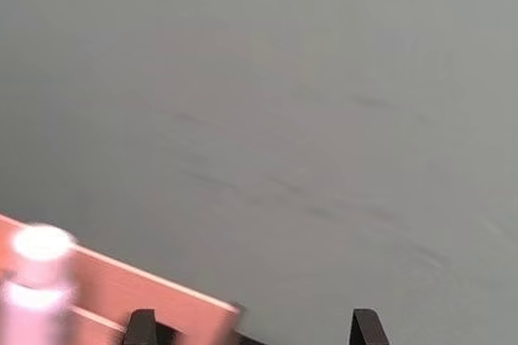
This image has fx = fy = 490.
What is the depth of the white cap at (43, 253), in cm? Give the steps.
True span ≈ 3.9 cm
Edge pixels: (43, 224), (43, 286)
Apparent span = 286 − 224 = 62 px
Depth = focal length × true span ÷ apparent span = 490 × 3.9 ÷ 62 = 30.8 cm
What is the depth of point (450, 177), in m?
0.45
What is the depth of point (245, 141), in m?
0.50
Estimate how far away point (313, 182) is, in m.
0.49
